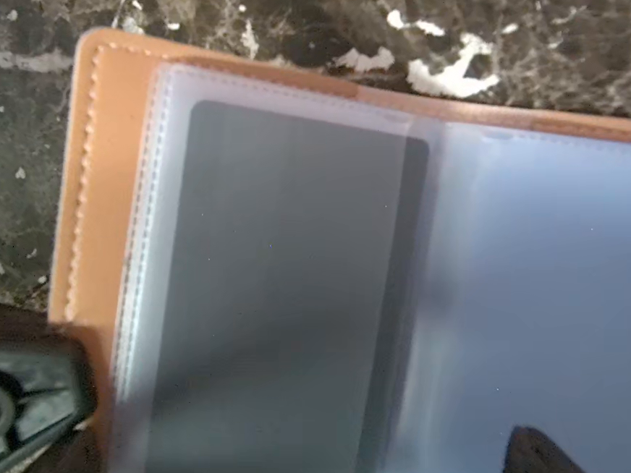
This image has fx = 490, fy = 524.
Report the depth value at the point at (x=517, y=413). About 11.0 centimetres.
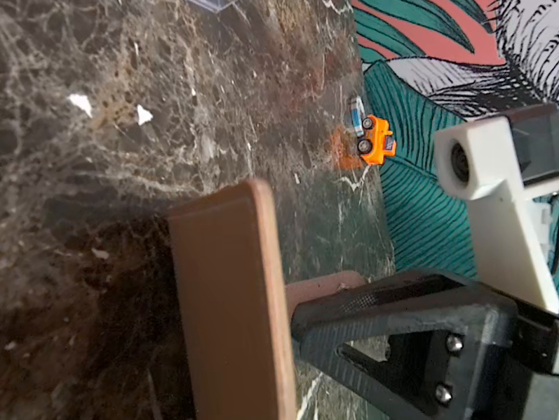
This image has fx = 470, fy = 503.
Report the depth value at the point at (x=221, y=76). About 22.2 centimetres.
